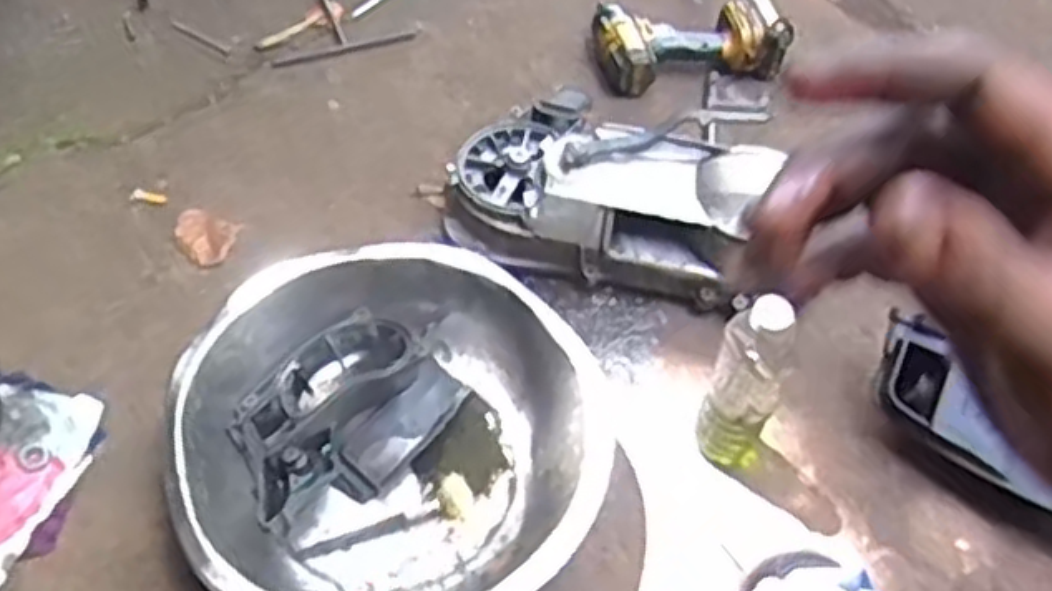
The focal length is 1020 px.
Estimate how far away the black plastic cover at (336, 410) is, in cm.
91.5
